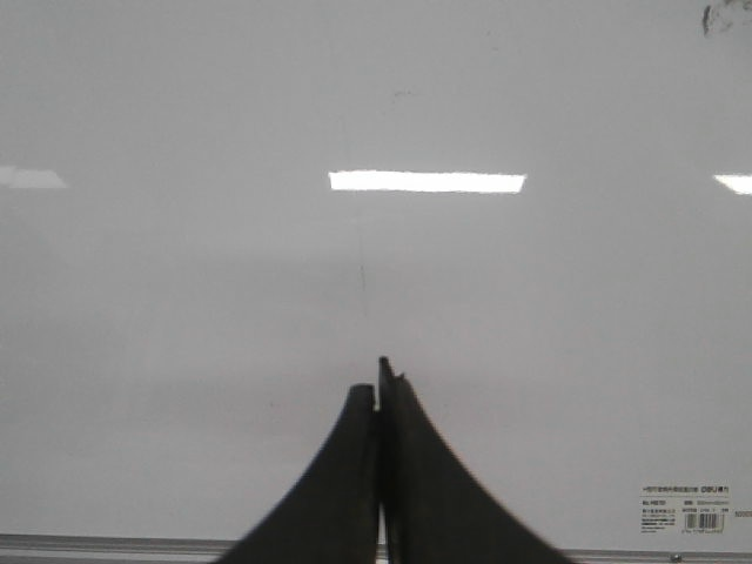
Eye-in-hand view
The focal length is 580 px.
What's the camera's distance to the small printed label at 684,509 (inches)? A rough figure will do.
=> Around 13 inches
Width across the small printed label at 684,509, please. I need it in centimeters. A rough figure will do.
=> Around 3 centimeters
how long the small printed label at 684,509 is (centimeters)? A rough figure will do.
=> Around 5 centimeters
